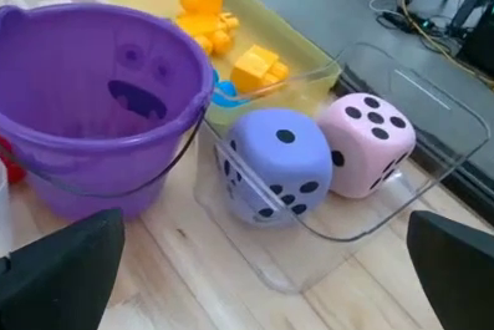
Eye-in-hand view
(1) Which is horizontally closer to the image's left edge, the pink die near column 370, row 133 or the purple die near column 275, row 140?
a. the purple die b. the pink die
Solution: a.
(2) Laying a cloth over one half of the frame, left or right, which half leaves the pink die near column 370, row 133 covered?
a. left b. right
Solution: b.
